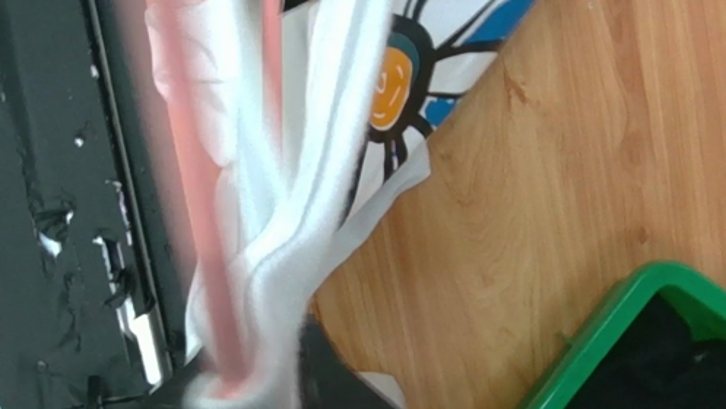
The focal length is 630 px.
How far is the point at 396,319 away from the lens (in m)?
0.39

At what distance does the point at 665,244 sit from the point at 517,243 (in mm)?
82

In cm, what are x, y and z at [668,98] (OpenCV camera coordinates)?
(16.9, -5.8, 38.3)

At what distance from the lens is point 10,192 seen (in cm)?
37.9

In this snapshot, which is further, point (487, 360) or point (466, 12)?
point (487, 360)

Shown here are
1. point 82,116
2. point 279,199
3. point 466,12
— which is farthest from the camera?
point 82,116

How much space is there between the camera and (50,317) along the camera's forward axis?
383mm

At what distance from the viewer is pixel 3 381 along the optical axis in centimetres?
38.3

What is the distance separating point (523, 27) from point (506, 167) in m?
0.08

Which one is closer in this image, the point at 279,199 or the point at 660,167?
the point at 279,199

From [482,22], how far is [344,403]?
29.7 cm

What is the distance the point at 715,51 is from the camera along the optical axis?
1.254ft

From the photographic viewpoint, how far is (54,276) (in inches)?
15.05

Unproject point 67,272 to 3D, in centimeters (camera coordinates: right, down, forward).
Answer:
(-19.0, 4.3, 38.2)

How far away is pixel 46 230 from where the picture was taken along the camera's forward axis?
380 millimetres

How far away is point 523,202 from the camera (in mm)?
385

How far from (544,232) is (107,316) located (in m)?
0.28

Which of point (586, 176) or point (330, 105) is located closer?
point (330, 105)

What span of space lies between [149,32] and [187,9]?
29 millimetres

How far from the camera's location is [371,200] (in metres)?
0.36

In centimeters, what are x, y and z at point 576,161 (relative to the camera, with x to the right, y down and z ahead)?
(12.1, -2.4, 38.4)

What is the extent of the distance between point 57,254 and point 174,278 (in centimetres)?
7.7

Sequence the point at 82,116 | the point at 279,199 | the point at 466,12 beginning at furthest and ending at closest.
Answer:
the point at 82,116 → the point at 466,12 → the point at 279,199
